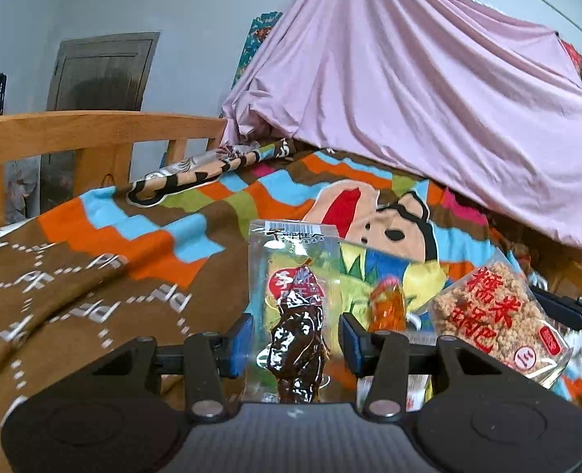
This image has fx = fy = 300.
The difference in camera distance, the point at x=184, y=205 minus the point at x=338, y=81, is -16 in.
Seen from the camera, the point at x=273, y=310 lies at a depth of 6 in.
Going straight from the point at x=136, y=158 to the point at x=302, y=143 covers 36 in.
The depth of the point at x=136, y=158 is 51 in.
